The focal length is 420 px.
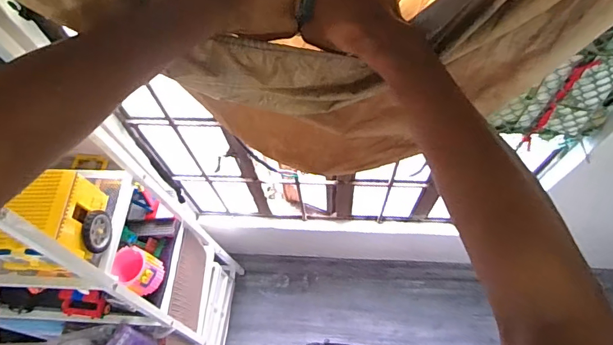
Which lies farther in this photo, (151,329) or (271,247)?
(271,247)

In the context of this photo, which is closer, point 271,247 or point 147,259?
point 147,259

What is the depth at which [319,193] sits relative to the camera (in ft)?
4.977

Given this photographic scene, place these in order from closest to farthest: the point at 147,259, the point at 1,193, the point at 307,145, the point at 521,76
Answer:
the point at 1,193 → the point at 521,76 → the point at 307,145 → the point at 147,259

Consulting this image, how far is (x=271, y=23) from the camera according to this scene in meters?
0.388

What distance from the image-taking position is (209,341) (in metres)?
1.496

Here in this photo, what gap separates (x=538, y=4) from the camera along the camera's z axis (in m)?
0.304

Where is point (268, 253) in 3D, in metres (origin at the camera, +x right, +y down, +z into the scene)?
(-0.173, 0.365, 1.911)

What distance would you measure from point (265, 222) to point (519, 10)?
1.386 meters

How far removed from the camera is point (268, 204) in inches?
61.31

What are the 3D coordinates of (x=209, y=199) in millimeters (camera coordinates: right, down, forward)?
(-359, 100, 1564)

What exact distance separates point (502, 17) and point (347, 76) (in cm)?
13.8

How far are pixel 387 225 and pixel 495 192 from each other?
1.260 m

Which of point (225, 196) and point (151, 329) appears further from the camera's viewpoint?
point (225, 196)

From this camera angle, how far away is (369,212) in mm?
1496

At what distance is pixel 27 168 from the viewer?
0.822 feet

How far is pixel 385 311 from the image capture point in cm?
175.7

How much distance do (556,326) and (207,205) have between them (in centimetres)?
141.9

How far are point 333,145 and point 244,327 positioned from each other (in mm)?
1439

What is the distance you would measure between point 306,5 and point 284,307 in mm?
1627

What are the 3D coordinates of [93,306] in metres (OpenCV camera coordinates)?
(-0.554, 0.348, 1.104)

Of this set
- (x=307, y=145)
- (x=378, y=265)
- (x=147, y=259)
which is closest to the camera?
(x=307, y=145)

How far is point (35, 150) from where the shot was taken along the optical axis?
0.251 metres
